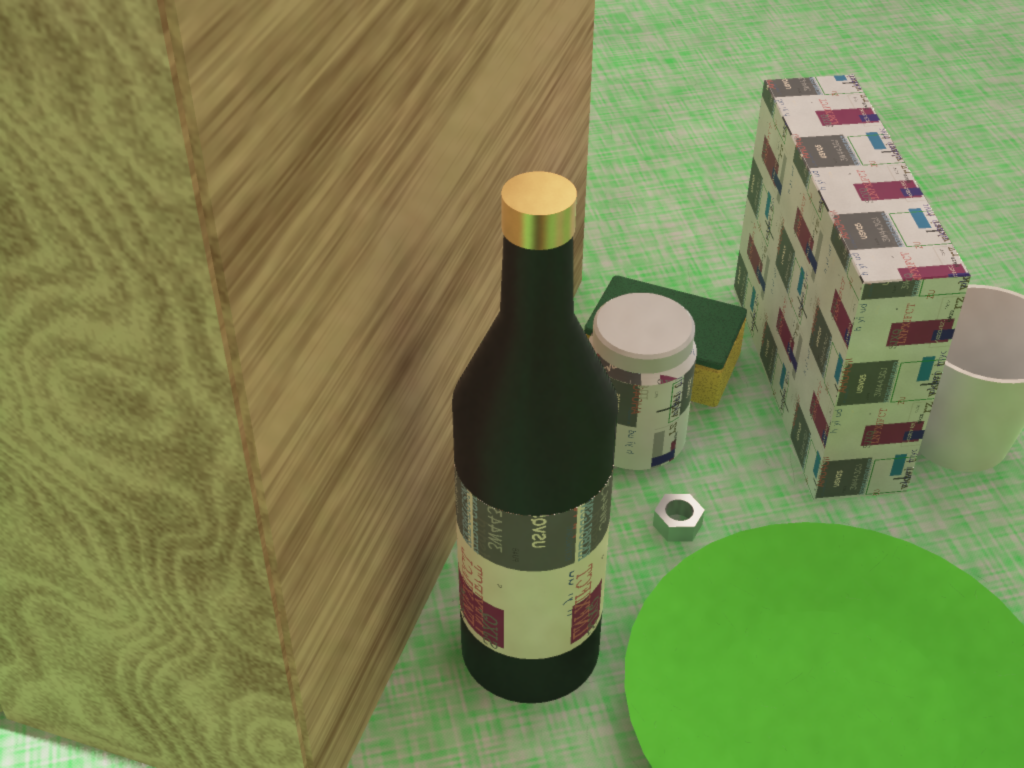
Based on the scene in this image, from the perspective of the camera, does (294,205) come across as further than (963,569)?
No

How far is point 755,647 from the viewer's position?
0.74 m

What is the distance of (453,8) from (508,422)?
7.13 inches

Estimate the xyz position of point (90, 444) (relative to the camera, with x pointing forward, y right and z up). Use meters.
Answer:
(0.520, -0.162, -0.023)

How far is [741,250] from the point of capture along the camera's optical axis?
3.089 feet

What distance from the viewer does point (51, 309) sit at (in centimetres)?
47.3

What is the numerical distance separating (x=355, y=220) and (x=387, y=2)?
0.08 m

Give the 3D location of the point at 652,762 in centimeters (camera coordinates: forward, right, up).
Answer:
(66.5, 6.9, -18.6)

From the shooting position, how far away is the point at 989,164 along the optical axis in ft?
3.57

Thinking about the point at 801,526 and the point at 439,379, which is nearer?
the point at 439,379

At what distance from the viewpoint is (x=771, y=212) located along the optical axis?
86.2 centimetres

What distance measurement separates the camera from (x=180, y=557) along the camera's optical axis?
1.810 feet

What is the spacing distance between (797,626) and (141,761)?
14.05 inches

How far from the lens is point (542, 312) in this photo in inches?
22.16

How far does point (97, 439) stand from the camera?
1.693ft

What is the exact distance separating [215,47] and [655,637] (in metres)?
0.43

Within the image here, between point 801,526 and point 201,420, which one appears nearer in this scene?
point 201,420

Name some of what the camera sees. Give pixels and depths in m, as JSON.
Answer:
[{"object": "box", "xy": [844, 286], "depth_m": 0.736}, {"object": "jar", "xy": [647, 375], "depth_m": 0.785}]
